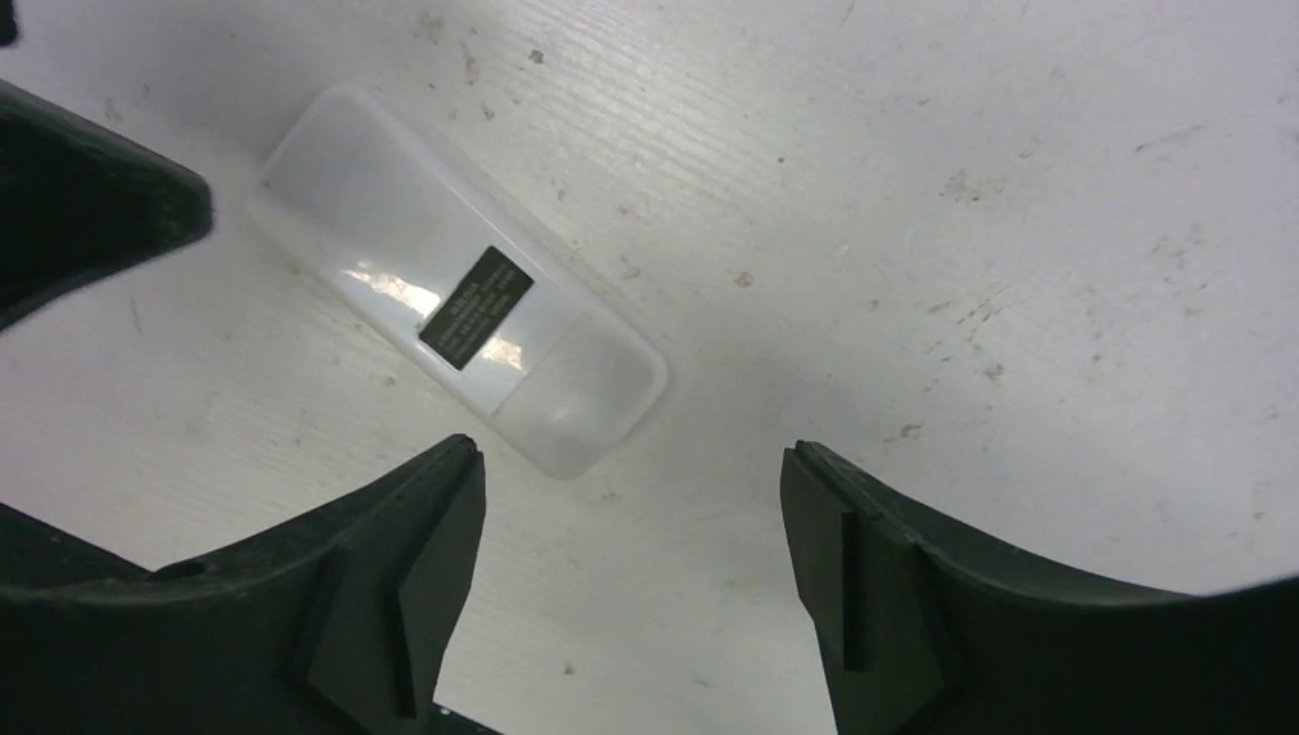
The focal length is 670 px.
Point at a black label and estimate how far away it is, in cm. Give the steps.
Pixel: (461, 325)
Endpoints: (438, 355), (512, 263)
Span in pixels = sqrt((512 - 438)^2 + (355 - 263)^2) = 118 px
Real span ≈ 3.6 cm
Depth = focal length * real span / span in pixels = 670 * 3.6 / 118 = 20.4 cm
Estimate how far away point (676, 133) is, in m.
0.207
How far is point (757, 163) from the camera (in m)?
0.209
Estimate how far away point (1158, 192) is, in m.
0.211
